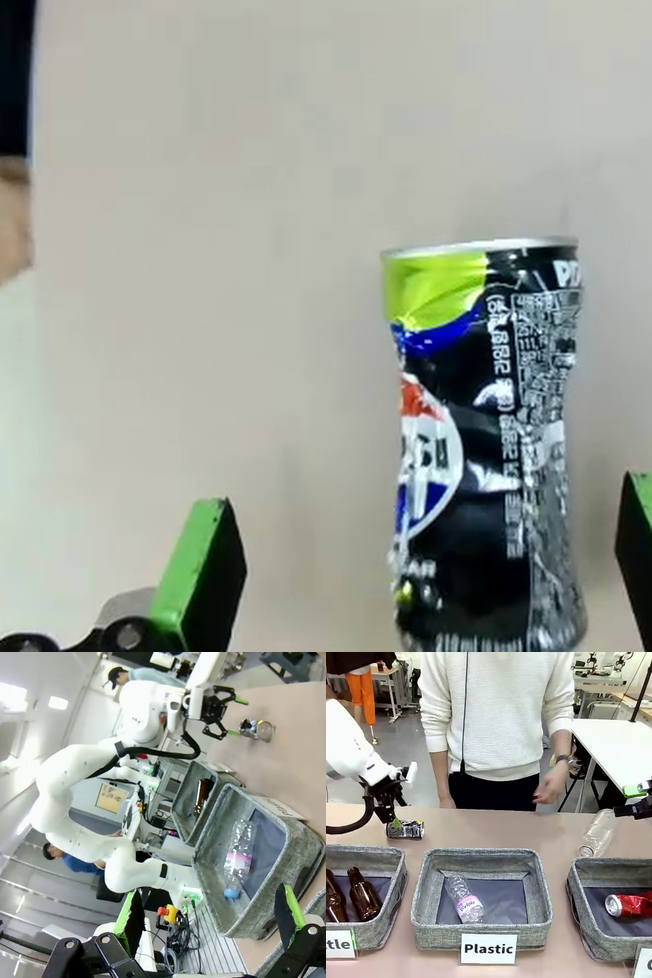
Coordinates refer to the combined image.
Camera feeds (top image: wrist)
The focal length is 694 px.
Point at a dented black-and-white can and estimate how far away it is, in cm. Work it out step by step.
Position in the image: (487, 452)
Edge pixels: (399, 457), (565, 453)
Size in pixels = sqrt((565 - 399)^2 + (457 - 453)^2) = 166 px
Actual size ≈ 3.9 cm
Depth = focal length * actual size / size in pixels = 694 * 3.9 / 166 = 16.3 cm
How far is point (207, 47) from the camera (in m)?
0.212
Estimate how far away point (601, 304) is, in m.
0.184
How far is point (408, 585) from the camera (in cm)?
15.8
